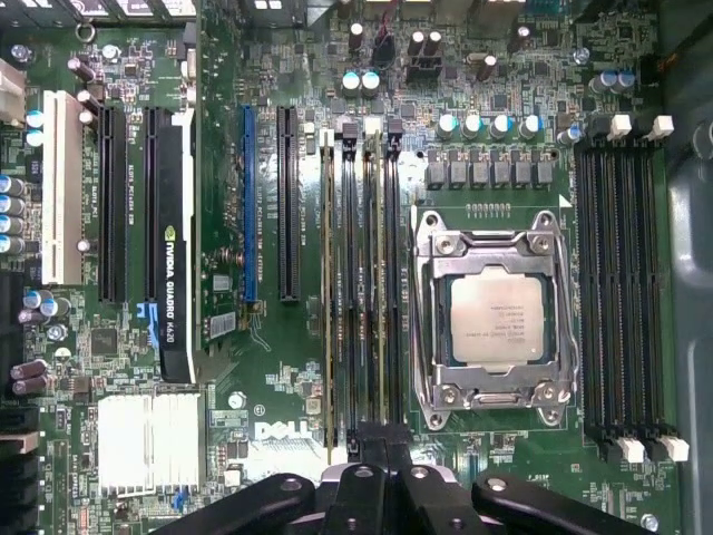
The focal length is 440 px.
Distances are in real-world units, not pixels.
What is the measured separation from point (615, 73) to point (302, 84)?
15.6cm

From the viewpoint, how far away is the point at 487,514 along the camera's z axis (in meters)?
0.102

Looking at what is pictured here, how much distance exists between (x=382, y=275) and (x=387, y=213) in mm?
30

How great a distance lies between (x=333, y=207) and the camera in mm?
209

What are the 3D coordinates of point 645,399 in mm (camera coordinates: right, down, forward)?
(140, 60, 210)

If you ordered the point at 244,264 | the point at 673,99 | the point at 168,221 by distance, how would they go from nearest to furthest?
the point at 168,221
the point at 244,264
the point at 673,99

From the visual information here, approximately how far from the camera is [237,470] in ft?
0.667

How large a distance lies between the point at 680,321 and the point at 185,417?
0.778ft

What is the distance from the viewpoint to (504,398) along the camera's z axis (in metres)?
0.205

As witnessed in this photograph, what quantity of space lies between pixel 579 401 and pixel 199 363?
0.575 feet

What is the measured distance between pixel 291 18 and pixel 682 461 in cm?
28.2

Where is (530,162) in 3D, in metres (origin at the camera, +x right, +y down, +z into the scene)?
(0.085, -0.054, 0.212)

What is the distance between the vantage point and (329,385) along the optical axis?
20.2 centimetres

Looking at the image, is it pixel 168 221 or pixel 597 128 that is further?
pixel 597 128

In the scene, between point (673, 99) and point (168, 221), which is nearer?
point (168, 221)

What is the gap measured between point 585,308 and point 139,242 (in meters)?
0.214

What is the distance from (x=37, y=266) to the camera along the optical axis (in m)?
0.200

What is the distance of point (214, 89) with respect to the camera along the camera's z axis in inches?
6.00

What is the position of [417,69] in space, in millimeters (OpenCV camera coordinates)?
(29, -96, 207)

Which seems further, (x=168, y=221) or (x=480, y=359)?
(x=480, y=359)

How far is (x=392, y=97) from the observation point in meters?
0.214

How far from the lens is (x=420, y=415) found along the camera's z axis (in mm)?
208

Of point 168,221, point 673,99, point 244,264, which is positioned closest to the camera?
point 168,221
